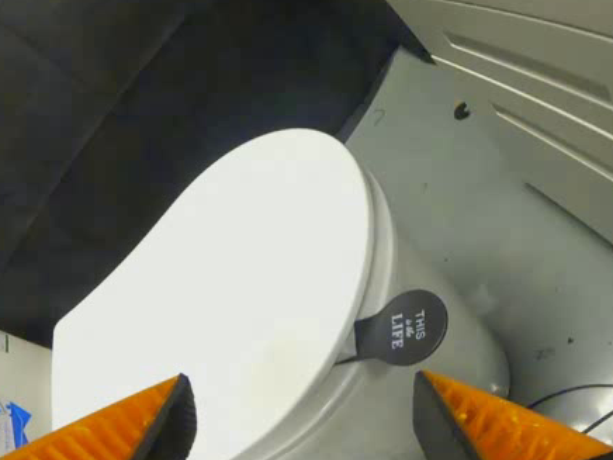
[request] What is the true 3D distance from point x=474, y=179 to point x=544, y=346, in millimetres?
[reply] About 365 mm
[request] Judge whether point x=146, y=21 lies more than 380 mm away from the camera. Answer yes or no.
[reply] Yes
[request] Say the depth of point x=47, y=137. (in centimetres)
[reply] About 88.5 cm
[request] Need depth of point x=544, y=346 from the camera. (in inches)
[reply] About 21.6 in
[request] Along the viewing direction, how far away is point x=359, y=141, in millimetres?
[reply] About 1067 mm
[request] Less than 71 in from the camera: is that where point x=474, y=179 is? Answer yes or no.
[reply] Yes
